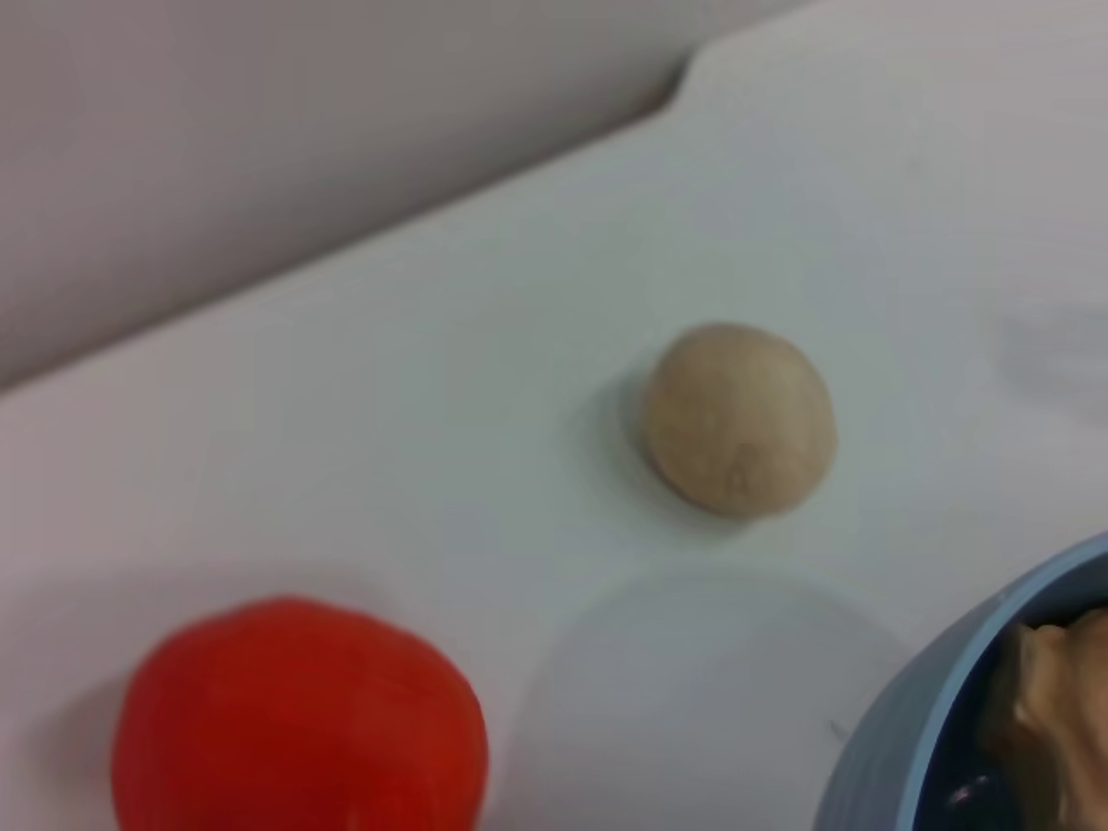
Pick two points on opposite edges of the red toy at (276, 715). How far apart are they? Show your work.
True size ≈ 7.8 cm
Edges: (123, 715), (480, 715)
Size in the image = 480 - 123 = 357 px
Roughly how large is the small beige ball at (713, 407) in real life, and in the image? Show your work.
True size ≈ 6.0 cm
Edges: (651, 376), (828, 465)
Size in the image = sqrt((828 - 651)^2 + (465 - 376)^2) = 198 px
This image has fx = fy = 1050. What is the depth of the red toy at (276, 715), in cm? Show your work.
Distance = focal length * true size / size in the image = 1050 * 7.8 / 357 = 22.9 cm
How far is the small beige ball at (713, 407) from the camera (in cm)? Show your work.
Distance = focal length * true size / size in the image = 1050 * 6.0 / 198 = 31.8 cm
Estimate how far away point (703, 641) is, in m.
0.32
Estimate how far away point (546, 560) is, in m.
0.32
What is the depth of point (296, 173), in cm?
36.2
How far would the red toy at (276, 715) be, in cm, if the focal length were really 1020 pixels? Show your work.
Distance = focal length * true size / size in the image = 1020 * 7.8 / 357 = 22.3 cm
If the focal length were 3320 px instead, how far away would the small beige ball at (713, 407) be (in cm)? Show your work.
Distance = focal length * true size / size in the image = 3320 * 6.0 / 198 = 100.6 cm
